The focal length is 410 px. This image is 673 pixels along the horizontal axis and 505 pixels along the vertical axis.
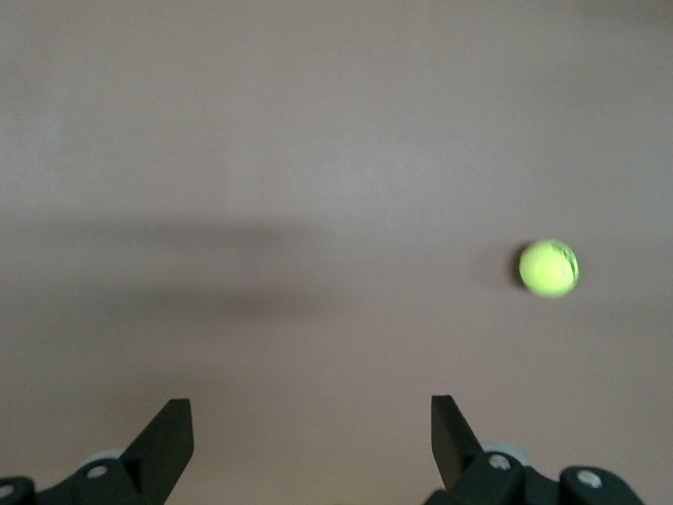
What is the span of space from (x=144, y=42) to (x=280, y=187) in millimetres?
229

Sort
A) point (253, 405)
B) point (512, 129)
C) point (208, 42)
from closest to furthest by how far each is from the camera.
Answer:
point (208, 42), point (512, 129), point (253, 405)

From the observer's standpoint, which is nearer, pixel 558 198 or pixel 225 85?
pixel 225 85

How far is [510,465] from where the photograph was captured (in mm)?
102

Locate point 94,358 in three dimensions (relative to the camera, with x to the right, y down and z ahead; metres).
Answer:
(-0.316, 0.134, 0.520)

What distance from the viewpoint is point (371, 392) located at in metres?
0.546

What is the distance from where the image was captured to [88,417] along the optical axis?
1.741 feet

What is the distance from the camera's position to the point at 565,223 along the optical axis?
1.726ft

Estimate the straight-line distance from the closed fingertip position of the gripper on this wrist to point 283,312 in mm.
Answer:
366

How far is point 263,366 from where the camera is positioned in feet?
1.750

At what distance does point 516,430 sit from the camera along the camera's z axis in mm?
564

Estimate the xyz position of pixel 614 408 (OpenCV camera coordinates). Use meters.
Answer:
(0.388, 0.218, 0.567)

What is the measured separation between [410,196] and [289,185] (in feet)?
0.496

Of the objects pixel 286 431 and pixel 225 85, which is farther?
pixel 286 431

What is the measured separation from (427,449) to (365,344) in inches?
7.01

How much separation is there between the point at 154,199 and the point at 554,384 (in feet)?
1.912

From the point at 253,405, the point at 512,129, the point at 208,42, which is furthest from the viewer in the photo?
the point at 253,405

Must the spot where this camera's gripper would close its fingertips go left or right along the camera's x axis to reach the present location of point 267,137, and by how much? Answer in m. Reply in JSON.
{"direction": "left", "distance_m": 0.076}

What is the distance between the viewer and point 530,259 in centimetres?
49.1

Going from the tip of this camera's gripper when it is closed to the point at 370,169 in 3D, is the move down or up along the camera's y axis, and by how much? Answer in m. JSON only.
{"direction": "up", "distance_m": 0.164}

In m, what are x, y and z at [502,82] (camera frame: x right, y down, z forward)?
(0.201, -0.211, 0.498)

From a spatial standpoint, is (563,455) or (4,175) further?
(563,455)

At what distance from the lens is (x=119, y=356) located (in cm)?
52.2

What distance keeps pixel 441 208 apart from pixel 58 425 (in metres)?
0.573

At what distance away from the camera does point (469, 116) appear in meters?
0.501

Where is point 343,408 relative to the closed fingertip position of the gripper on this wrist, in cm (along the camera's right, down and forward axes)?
(1.7, 14.8, 38.3)

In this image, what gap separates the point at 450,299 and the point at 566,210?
18.8 cm
